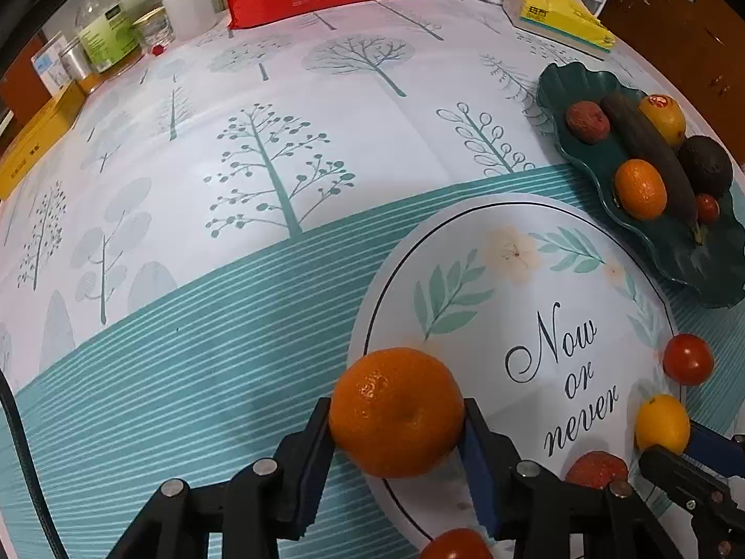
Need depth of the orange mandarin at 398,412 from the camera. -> 91mm.
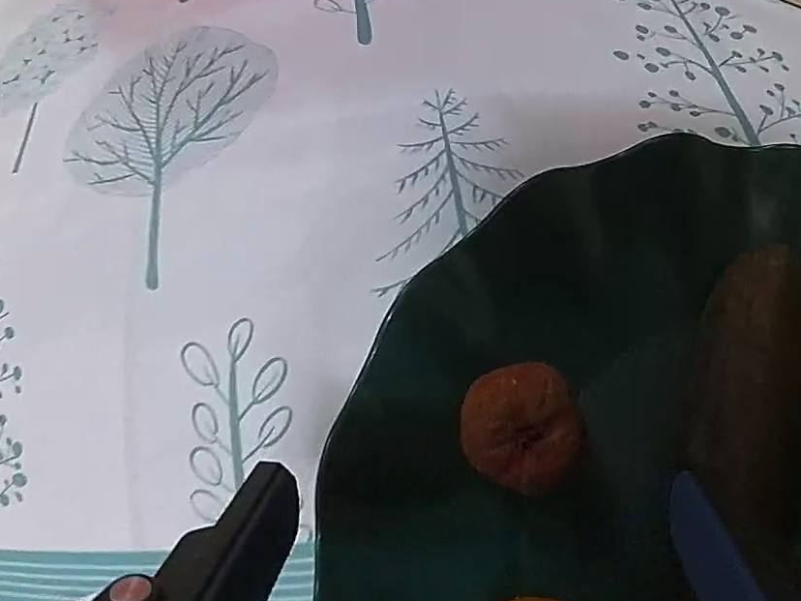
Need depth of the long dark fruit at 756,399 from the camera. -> 128mm.
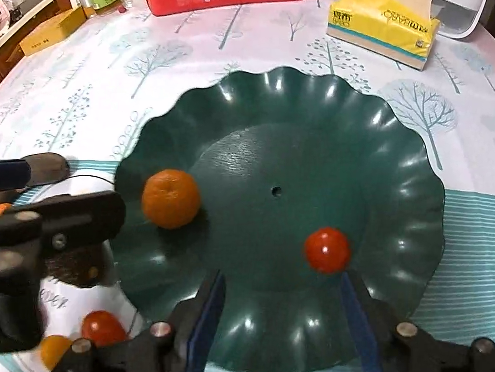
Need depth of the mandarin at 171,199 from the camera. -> 165mm.
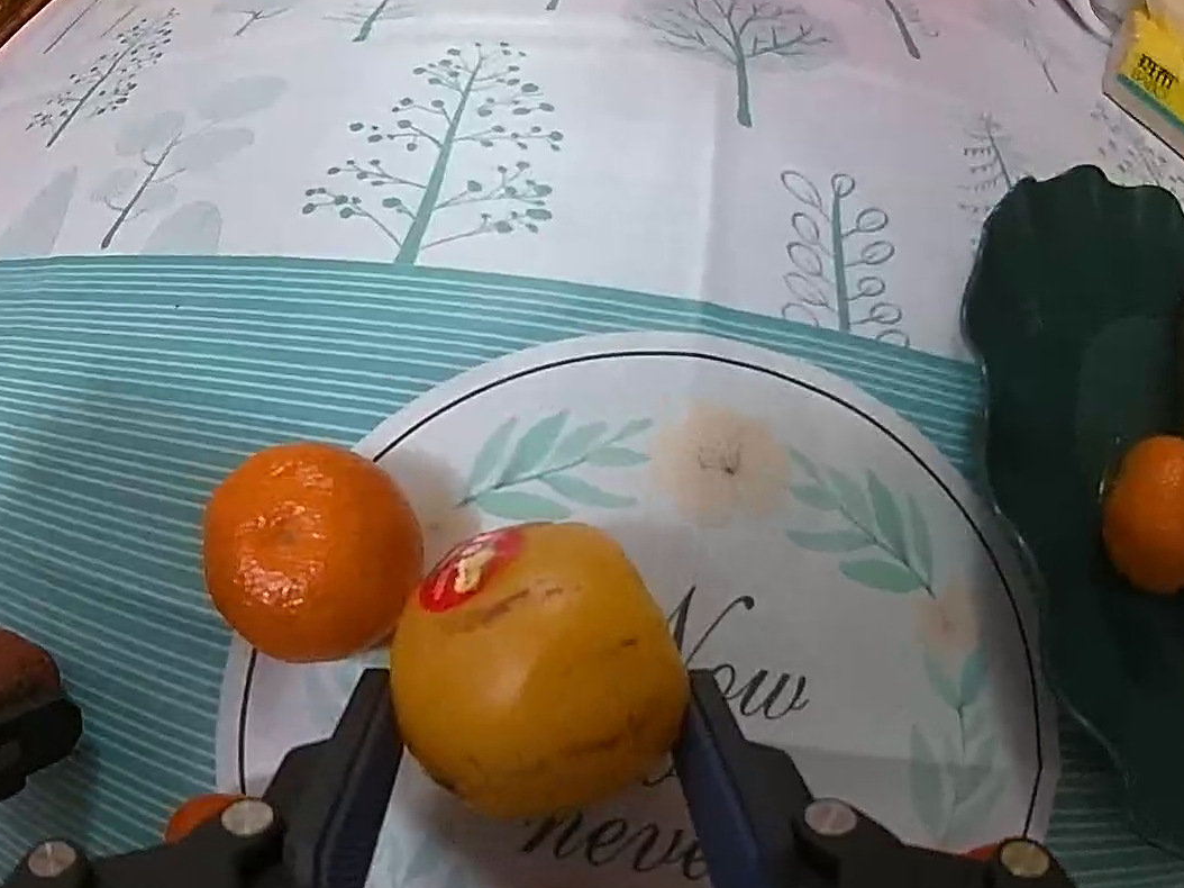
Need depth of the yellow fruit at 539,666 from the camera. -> 94mm.
